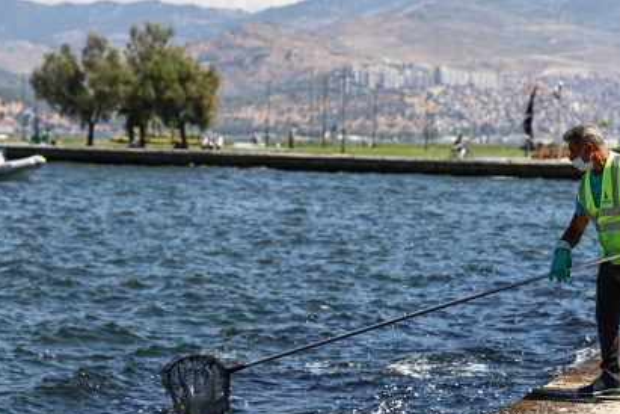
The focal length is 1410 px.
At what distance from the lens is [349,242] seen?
3700 centimetres

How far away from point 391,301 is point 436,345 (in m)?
5.94

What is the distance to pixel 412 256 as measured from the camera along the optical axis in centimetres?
3287

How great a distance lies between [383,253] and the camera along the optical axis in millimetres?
33580

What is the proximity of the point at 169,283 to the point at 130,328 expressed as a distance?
6583mm

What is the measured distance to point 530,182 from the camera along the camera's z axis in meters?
71.8

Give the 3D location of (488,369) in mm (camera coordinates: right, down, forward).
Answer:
(1993, 1816, 15874)

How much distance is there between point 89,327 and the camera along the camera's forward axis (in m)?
20.4

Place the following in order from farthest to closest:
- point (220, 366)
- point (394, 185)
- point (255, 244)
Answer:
point (394, 185)
point (255, 244)
point (220, 366)

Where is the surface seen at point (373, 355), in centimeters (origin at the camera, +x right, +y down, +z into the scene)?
(76, 178, 1692)

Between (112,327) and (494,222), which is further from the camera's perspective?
(494,222)

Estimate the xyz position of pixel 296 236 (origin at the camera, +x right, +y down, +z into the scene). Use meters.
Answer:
(-0.37, 0.81, 38.72)

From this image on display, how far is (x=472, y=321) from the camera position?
1998 cm

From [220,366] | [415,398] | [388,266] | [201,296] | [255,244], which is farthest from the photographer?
[255,244]

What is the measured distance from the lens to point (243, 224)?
143 ft

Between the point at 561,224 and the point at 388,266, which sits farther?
the point at 561,224

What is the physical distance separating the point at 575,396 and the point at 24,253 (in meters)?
24.3

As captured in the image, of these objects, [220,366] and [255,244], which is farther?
[255,244]

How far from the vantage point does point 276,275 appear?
92.5 feet

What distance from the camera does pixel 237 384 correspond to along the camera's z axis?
49.7 ft

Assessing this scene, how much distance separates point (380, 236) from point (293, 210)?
1132 cm

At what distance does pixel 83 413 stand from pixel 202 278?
43.8 ft

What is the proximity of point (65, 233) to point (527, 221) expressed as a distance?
15.1m
